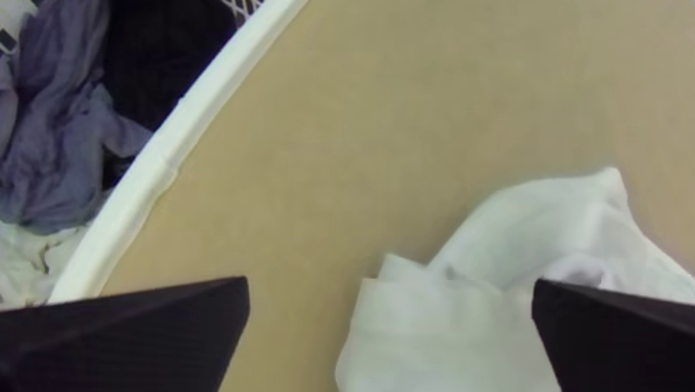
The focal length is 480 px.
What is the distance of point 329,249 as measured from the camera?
272mm

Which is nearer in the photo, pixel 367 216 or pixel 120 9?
pixel 367 216

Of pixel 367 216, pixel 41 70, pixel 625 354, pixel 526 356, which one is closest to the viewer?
pixel 625 354

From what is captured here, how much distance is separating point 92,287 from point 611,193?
300 millimetres

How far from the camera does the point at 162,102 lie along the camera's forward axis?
1.733 feet

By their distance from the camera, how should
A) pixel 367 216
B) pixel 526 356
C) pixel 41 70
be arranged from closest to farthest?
pixel 526 356 < pixel 367 216 < pixel 41 70

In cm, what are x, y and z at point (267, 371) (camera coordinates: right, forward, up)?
(-4.6, 25.7, -9.9)

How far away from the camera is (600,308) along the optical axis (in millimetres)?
75

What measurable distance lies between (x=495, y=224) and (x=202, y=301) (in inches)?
7.20

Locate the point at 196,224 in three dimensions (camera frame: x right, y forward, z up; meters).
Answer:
(-0.090, 0.277, -0.018)

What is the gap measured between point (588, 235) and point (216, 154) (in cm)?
21.5

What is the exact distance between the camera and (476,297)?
0.22m

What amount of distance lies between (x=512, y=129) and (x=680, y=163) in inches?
5.15

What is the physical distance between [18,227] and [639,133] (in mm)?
674

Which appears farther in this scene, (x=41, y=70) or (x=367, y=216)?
(x=41, y=70)

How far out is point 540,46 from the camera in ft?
0.98

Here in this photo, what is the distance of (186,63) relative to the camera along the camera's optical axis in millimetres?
520

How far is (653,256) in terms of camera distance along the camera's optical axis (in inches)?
10.18

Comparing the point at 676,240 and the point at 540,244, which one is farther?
the point at 676,240

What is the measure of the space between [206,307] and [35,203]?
55.1cm

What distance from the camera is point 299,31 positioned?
30.5 centimetres

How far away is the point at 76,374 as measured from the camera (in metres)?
0.05

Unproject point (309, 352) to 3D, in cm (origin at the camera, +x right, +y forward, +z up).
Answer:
(-2.2, 25.9, -8.7)
